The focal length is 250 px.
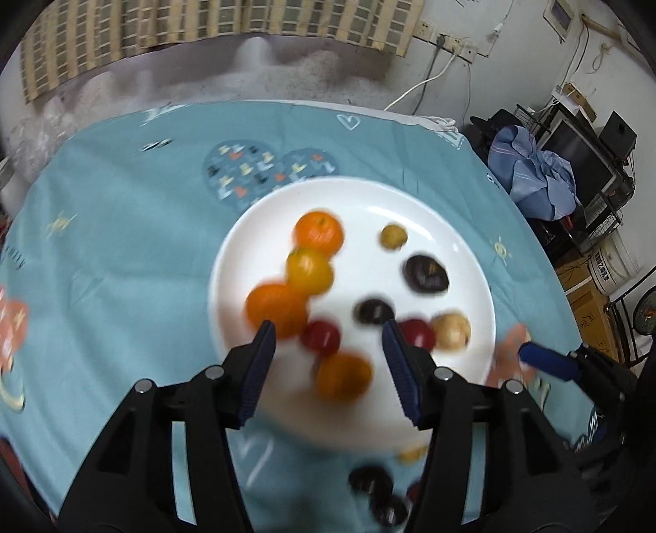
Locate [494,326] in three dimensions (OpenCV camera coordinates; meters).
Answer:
(0.160, 0.064, 0.198)

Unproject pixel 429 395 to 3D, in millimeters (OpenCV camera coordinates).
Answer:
(33, 44, 68)

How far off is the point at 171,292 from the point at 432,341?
0.718 feet

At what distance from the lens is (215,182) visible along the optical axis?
25.7 cm

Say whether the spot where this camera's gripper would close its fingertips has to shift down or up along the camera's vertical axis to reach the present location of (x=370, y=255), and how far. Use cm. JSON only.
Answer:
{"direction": "up", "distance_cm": 3.9}

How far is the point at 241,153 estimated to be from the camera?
28.5 centimetres

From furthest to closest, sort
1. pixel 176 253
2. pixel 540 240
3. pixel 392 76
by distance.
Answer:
pixel 392 76 → pixel 540 240 → pixel 176 253

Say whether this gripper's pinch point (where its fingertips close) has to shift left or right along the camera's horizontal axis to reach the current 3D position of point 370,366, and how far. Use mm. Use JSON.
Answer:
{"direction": "right", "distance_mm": 30}

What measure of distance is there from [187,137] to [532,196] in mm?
1042

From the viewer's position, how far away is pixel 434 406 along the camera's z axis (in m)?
0.06

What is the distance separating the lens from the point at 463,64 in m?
0.71

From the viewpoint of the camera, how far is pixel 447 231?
10.16 inches

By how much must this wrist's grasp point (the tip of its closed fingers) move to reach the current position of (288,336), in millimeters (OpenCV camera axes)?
(-27, 18, 36)

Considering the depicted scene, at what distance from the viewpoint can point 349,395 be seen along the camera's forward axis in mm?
147

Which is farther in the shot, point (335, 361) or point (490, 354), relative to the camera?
point (490, 354)

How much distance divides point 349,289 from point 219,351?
124 millimetres

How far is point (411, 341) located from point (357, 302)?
6.2 cm

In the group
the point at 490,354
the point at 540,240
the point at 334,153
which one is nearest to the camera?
the point at 490,354

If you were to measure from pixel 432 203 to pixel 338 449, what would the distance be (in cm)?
29.9

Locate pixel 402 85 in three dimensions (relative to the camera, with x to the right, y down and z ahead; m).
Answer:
(0.305, -0.711, 0.812)

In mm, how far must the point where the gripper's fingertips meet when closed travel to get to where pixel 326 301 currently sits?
82

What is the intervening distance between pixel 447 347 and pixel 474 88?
1.22m

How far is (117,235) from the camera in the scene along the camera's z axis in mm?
196

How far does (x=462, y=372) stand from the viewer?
0.18 metres

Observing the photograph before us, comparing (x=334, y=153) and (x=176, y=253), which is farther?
(x=334, y=153)

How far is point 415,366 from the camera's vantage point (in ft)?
0.27

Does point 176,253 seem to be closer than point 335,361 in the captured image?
No
